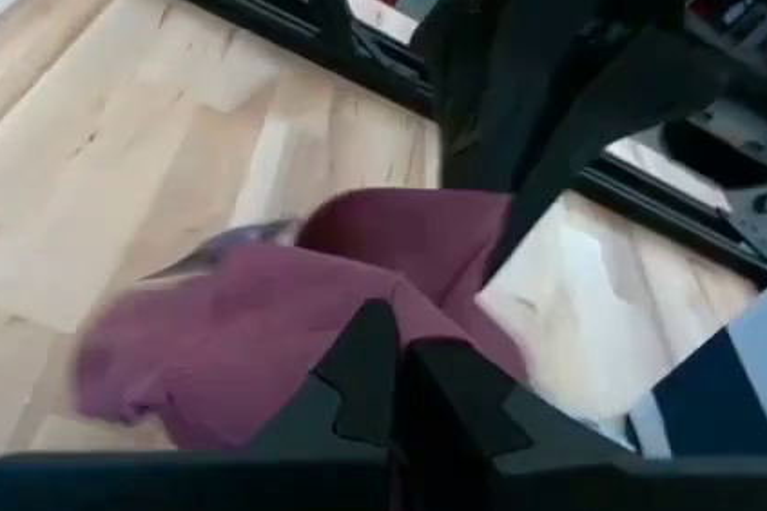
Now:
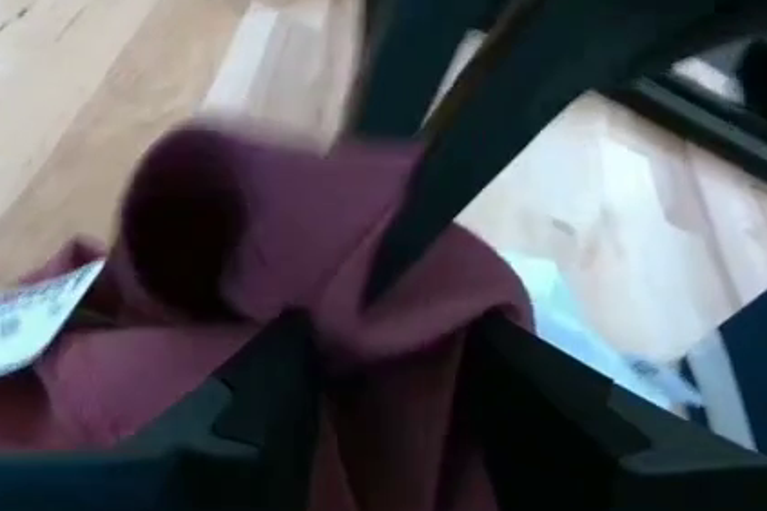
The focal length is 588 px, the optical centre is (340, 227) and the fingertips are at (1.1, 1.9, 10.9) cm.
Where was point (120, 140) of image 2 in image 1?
[172, 244]
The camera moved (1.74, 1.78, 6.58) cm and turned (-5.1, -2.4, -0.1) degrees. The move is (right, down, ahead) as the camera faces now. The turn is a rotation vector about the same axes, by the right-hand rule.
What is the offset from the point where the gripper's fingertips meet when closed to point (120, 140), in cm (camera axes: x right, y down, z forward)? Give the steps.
Match in image 1: (172, 244)
Lens distortion: small
Without the rotation = (172, 244) rotated by (5.1, 2.4, 0.1) degrees = (198, 191)
Disparity in x = 198 - 120 = 78 px
Pixels from centre = 198 - 340 = -142 px
Depth = (focal length · move right - pixels from centre · move ahead) / disparity = (588 · 1.74 - (-142) · 6.58) / 78 = (1023.12 - (-934.36)) / 78 = 1957.48 / 78 = 25.1 cm
Right of the camera = (x - centre x) · depth / focal length = (120 - 340) · 25.1 / 588 = -9.4 cm
Down from the camera = (y - centre y) · depth / focal length = (140 - 227) · 25.1 / 588 = -3.7 cm
Offset = (right, down, depth) - fingertips = (-9.4, -3.7, 25.1) - (1.1, 1.9, 10.9) = (-10.5, -5.6, 14.2) cm
Would closing now pinch that exact spot? no
